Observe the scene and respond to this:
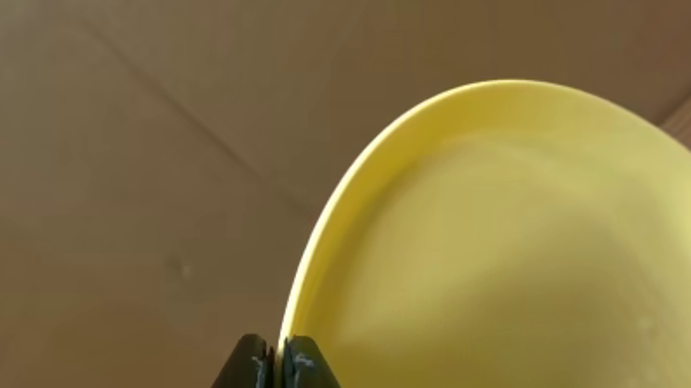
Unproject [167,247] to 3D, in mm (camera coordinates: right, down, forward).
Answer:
(-145, 44, 450)

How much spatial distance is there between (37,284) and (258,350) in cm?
42.1

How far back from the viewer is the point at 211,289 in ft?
1.56

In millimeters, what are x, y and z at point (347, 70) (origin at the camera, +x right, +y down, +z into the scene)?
(0, -95, 434)

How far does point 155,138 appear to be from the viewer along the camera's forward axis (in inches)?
16.36

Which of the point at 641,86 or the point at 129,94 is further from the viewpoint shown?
the point at 641,86

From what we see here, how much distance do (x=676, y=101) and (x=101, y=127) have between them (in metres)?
0.48

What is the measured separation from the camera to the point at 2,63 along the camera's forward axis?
36.9 centimetres

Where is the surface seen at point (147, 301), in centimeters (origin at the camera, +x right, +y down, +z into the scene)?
(-16.7, 9.1, 46.3)

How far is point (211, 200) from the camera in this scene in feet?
1.46

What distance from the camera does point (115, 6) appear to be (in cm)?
37.5

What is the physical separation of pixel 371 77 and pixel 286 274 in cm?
18.1

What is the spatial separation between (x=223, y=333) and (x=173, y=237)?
105mm

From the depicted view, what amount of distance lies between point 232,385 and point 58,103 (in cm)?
38.1

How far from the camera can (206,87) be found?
1.351 feet

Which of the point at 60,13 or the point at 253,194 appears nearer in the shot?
the point at 60,13

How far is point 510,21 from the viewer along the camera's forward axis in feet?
1.49

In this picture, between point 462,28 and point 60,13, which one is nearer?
point 60,13

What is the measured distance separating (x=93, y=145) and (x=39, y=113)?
4.4cm

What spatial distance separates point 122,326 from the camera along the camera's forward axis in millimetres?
466

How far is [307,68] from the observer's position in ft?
1.40
